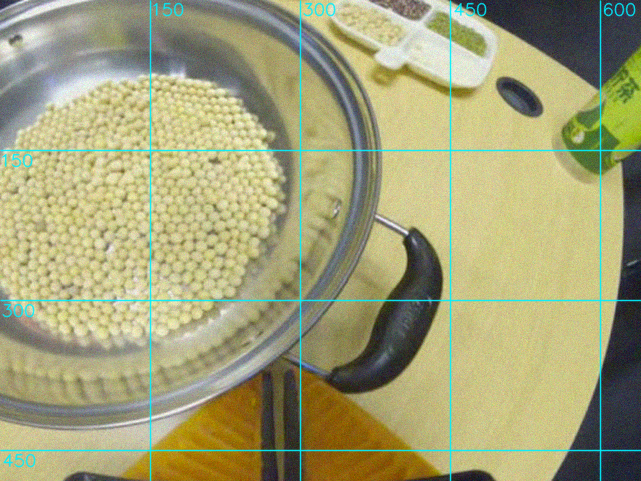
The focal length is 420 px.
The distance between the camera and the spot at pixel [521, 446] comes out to 209mm.
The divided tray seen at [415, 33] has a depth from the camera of 342mm.
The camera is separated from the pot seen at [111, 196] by 194mm.
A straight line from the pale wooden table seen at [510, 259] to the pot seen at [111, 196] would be 259mm long.
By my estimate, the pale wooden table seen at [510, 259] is 267mm from the camera.
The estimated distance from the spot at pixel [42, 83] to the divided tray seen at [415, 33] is 328mm.
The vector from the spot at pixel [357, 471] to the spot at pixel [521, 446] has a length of 191mm.
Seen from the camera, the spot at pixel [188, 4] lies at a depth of 188mm.
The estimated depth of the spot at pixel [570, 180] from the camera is 322mm.
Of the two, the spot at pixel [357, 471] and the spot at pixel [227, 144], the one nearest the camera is the spot at pixel [357, 471].
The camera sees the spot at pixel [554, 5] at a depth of 444mm.
